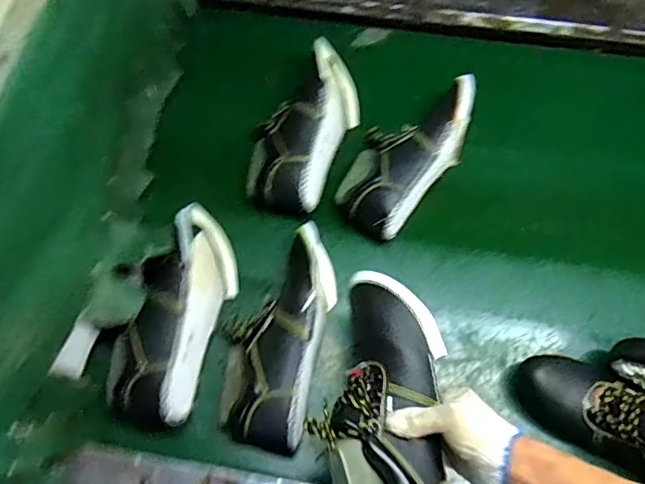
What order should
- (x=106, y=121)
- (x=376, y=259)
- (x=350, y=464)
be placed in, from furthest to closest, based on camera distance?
(x=376, y=259), (x=106, y=121), (x=350, y=464)

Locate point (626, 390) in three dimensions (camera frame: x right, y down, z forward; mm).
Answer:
(390, 190, 681)

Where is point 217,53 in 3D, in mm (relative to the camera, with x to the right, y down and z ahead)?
(-195, -350, 982)

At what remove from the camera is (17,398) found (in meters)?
0.601

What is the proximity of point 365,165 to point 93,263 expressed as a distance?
419 millimetres

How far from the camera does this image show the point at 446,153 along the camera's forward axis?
0.812 metres

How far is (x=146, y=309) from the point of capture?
69.7 centimetres

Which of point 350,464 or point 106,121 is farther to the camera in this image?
point 106,121

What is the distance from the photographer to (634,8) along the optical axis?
908 mm

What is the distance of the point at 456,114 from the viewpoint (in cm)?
79.1

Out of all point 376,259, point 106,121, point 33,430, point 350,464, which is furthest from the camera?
point 376,259

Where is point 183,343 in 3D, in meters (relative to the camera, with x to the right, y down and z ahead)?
(-0.180, 0.131, 0.689)

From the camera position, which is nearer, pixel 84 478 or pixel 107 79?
pixel 84 478

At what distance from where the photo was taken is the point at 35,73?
58.5cm

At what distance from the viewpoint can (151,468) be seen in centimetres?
65.2

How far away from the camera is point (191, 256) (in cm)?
70.5

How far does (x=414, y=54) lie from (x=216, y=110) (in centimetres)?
38.3

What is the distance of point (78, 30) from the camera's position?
2.192ft

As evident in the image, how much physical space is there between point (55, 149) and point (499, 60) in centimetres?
75.9

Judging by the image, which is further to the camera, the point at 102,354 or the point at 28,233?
the point at 102,354

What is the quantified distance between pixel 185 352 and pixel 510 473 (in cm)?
41.0

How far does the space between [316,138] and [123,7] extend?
336 millimetres

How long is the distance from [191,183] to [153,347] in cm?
42.7
